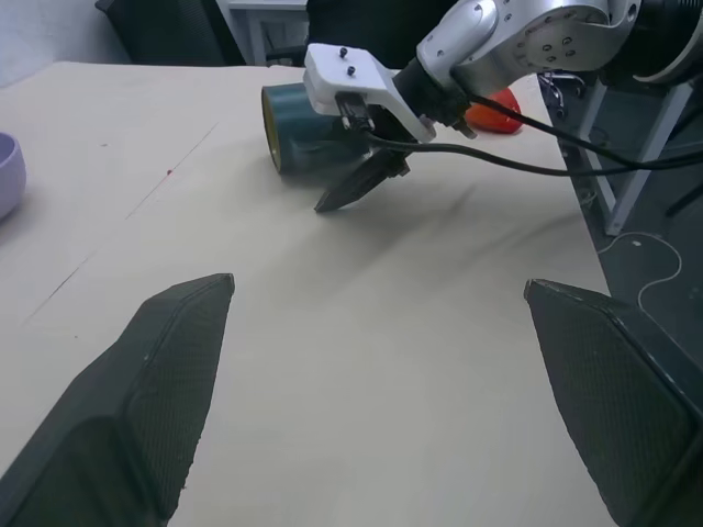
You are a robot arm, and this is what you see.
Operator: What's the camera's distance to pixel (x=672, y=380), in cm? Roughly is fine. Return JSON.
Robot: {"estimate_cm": 6}
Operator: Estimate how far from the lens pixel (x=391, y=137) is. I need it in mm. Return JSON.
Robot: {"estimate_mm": 342}
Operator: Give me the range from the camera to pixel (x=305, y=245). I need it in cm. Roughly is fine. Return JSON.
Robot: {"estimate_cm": 36}
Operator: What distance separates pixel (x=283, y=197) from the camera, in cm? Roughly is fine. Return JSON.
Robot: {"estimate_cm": 42}
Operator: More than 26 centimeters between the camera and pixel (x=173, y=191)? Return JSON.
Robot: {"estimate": true}
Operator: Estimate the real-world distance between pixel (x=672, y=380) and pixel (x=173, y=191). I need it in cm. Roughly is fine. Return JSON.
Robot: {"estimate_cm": 45}
